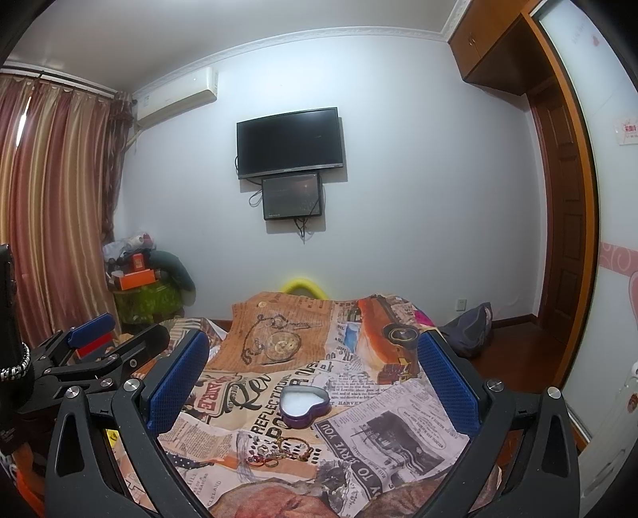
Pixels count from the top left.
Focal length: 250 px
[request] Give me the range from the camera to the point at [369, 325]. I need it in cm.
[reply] 91.3
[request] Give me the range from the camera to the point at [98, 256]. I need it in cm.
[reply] 144.5
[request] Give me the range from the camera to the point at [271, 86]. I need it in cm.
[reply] 151.4
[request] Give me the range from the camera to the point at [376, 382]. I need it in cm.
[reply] 49.7
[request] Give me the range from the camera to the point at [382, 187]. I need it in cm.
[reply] 154.9
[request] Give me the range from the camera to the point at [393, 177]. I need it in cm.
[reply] 152.5
